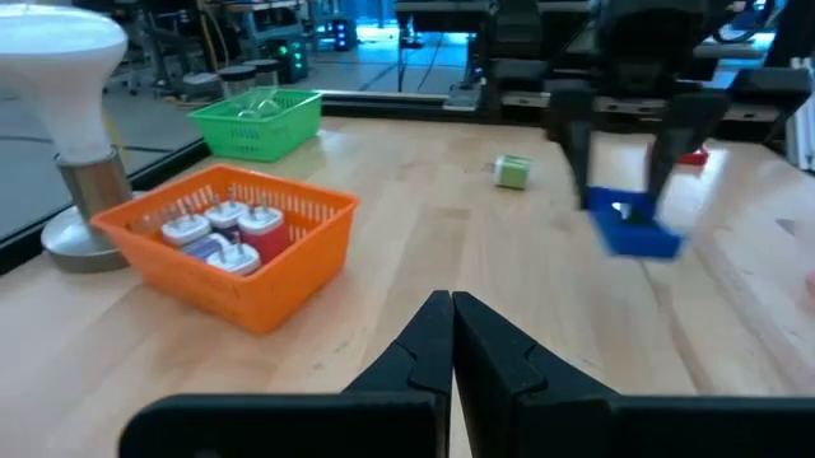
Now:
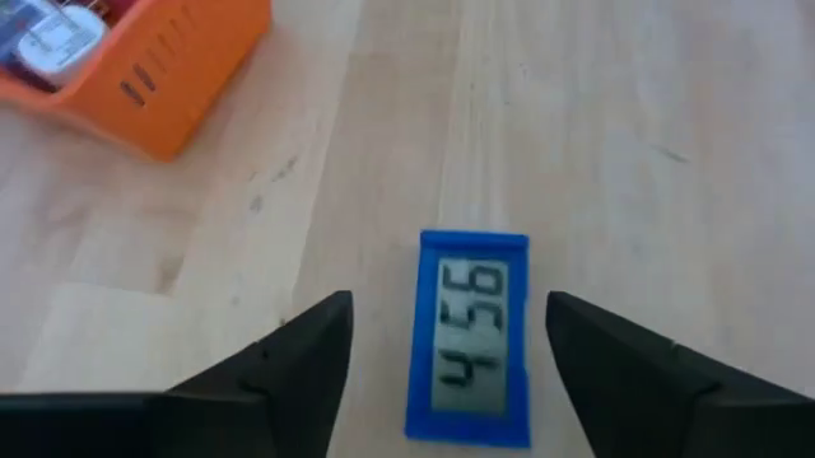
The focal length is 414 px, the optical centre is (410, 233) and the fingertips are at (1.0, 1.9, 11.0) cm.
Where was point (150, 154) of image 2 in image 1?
[259, 326]
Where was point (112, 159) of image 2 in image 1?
[223, 331]
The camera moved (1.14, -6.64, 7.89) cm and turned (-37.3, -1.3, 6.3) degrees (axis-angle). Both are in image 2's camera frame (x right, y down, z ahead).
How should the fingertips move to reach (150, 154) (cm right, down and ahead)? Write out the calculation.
Same point in image 1: (259, 326)
Lens distortion: small
With the camera's turn undone = (259, 326) rotated by (37.3, 1.3, -6.3) degrees = (257, 62)
Shift in x = 257 - 150 = 107 px
Pixels from centre = 257 - 410 = -153 px
Depth = (focal length · move right - pixels from centre · move ahead) / shift = (414 · 1.14 - (-153) · 7.89) / 107 = (471.96 - (-1207.17)) / 107 = 1679.13 / 107 = 15.7 cm
Right of the camera = (x - centre x) · depth / focal length = (150 - 410) · 15.7 / 414 = -9.9 cm
Down from the camera = (y - centre y) · depth / focal length = (154 - 233) · 15.7 / 414 = -3.0 cm
Offset = (right, down, depth) - fingertips = (-9.9, -3.0, 15.7) - (1.0, 1.9, 11.0) = (-10.9, -4.9, 4.7) cm
If I closed now, would that point be between the fingertips? no
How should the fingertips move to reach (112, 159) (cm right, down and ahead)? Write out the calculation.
Same point in image 1: (223, 331)
Lens distortion: small
With the camera's turn undone = (223, 331) rotated by (37.3, 1.3, -6.3) degrees = (222, 71)
Shift in x = 222 - 112 = 110 px
Pixels from centre = 222 - 410 = -188 px
Depth = (focal length · move right - pixels from centre · move ahead) / shift = (414 · 1.14 - (-188) · 7.89) / 110 = (471.96 - (-1483.32)) / 110 = 1955.28 / 110 = 17.8 cm
Right of the camera ≈ -13.0 cm
Down from the camera ≈ -3.2 cm
Offset = (right, down, depth) - fingertips = (-13.0, -3.2, 17.8) - (1.0, 1.9, 11.0) = (-14.0, -5.1, 6.8) cm
If I closed now, would that point be between the fingertips? no
